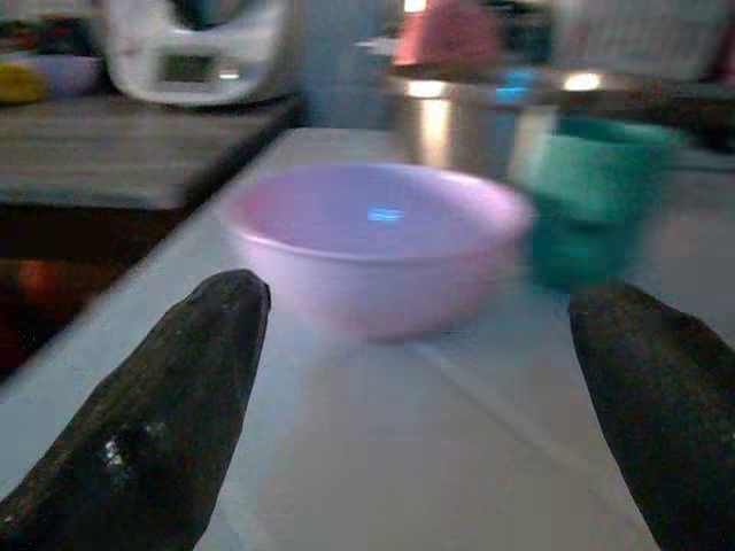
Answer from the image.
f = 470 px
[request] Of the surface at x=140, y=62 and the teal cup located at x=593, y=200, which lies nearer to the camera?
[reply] The teal cup located at x=593, y=200 sits closer.
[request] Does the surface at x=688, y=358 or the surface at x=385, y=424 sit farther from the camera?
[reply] The surface at x=385, y=424.
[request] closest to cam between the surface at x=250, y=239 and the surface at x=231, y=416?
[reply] The surface at x=231, y=416 is closer.
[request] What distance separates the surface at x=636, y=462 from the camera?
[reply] That's 0.075 m.
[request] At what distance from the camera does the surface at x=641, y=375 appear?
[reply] It's about 0.073 m away.
